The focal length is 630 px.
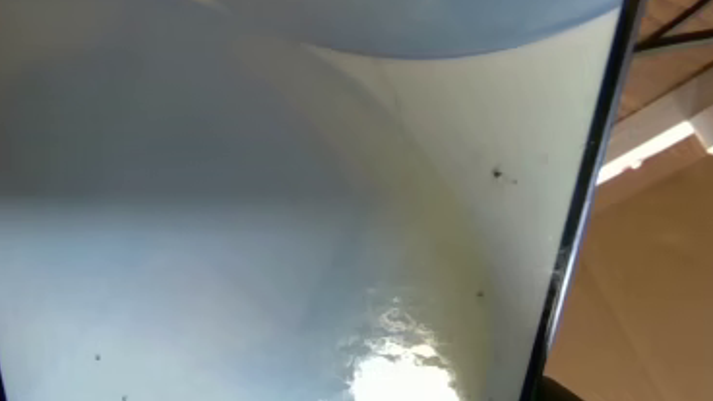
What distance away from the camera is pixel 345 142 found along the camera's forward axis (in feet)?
0.233

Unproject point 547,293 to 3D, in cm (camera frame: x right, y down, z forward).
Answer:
(2.4, 1.2, 8.3)

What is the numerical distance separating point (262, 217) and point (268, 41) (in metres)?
0.021

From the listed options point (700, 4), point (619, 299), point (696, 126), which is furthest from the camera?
point (619, 299)

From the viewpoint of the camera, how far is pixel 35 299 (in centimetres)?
7.6

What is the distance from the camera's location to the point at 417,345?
0.085m

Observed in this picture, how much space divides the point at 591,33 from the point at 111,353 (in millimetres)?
69

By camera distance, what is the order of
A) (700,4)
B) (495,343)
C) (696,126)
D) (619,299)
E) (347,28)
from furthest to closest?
(619,299) → (696,126) → (700,4) → (495,343) → (347,28)

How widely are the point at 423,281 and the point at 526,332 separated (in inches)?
0.63

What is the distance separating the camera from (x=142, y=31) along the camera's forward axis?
0.062 m

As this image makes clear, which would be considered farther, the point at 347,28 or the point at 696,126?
the point at 696,126

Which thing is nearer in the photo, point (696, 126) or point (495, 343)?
point (495, 343)

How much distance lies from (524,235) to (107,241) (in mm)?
50

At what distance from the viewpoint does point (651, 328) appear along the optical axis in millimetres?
882

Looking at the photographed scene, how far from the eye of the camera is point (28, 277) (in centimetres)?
7.5

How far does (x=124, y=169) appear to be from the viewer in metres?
0.070

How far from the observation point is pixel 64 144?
6.7cm

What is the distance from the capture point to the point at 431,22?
6.6cm

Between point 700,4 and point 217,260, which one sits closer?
point 217,260

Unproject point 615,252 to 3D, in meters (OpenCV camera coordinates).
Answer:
(0.345, 0.070, 0.905)

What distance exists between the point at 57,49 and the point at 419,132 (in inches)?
1.58

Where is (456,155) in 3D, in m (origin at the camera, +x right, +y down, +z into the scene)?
(0.011, -0.005, 0.073)

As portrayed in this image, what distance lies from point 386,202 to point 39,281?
0.145 feet
